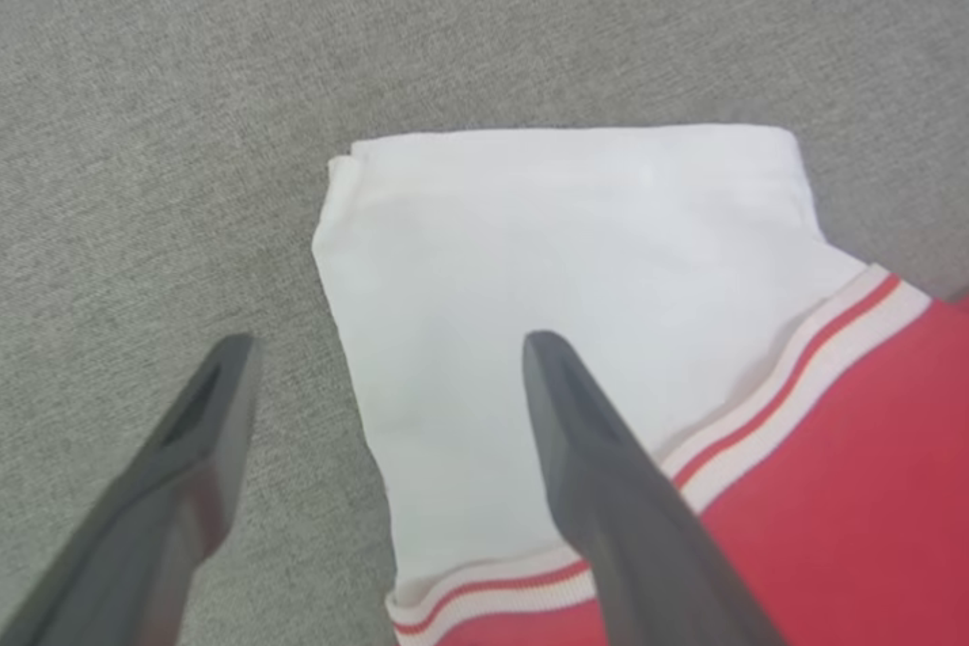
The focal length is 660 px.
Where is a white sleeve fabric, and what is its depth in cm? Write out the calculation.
Position in the image: (629, 240)
Edges: (352, 378), (852, 259)
Apparent span = √((852 − 352)² + (378 − 259)²) = 514 px
Actual span ≈ 14.8 cm
Distance = focal length × actual span ÷ apparent span = 660 × 14.8 ÷ 514 = 19.0 cm
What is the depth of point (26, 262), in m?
0.18
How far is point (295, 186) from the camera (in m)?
0.19
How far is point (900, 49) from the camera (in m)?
0.21
